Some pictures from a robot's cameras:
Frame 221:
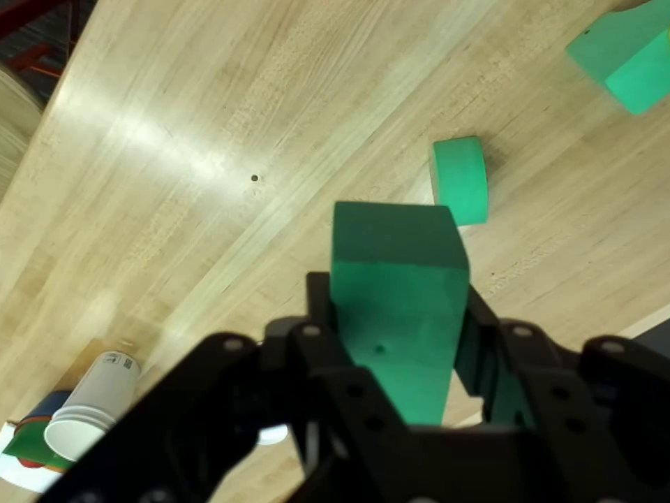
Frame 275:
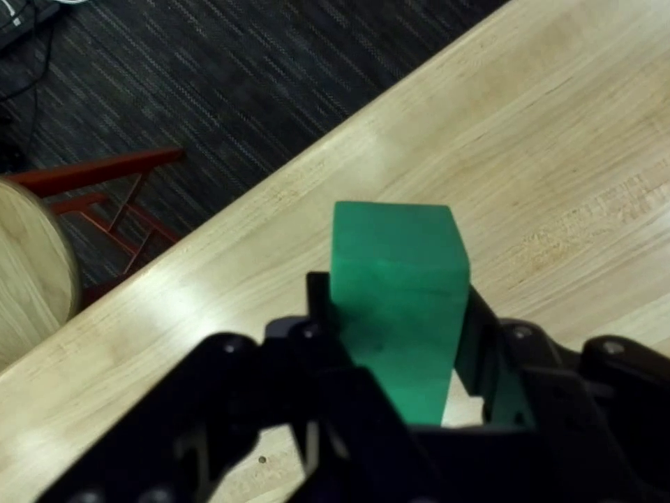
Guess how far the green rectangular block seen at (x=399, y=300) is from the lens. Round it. It's about 15 cm away.
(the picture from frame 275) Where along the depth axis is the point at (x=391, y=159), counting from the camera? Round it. Around 36 cm.
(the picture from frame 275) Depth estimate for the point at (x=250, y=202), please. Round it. About 38 cm.
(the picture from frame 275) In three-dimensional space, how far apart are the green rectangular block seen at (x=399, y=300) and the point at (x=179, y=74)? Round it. 137 cm
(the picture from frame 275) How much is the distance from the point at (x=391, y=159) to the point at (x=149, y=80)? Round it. About 121 cm apart.
